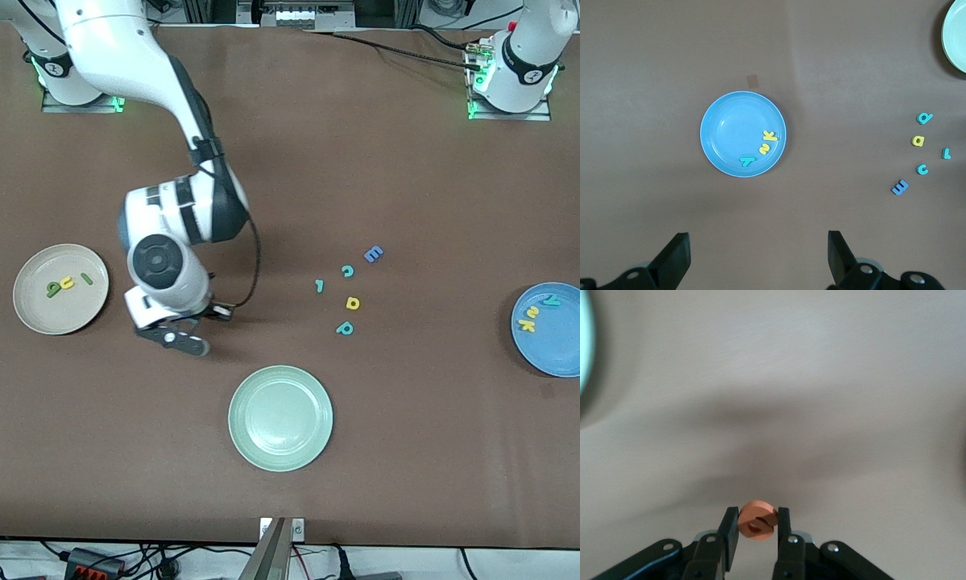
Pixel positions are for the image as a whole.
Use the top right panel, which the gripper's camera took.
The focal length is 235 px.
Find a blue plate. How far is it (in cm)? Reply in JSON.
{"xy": [742, 133], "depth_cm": 55.5}
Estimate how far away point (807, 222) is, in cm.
58.7
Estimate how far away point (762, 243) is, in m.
0.594
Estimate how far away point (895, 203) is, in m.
0.582
